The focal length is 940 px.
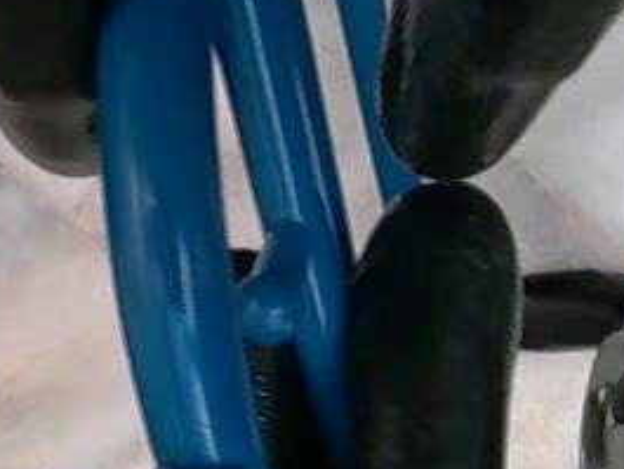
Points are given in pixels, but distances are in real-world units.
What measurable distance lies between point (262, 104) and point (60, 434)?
82.6 centimetres

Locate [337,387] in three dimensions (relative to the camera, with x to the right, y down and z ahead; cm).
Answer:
(0.2, 1.6, 9.8)

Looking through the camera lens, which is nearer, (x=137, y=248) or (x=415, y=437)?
(x=137, y=248)

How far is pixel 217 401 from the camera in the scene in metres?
0.07

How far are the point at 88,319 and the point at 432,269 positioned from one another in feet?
2.53

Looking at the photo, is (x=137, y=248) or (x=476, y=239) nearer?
(x=137, y=248)

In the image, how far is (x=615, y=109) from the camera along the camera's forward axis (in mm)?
752

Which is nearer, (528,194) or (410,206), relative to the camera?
(410,206)

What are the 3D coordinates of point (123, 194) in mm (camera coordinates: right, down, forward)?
(-13, -3, 65)

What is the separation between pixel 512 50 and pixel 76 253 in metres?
0.78

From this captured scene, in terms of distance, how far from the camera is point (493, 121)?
0.316 feet

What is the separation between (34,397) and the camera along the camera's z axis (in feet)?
2.81

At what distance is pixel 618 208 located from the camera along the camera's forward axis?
2.522 ft

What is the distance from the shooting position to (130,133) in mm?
64

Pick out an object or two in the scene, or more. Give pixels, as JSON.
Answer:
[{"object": "hanger", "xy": [158, 121]}]

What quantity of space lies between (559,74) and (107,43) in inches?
1.58

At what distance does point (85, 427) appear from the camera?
85.8 cm

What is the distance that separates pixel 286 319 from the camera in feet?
0.32
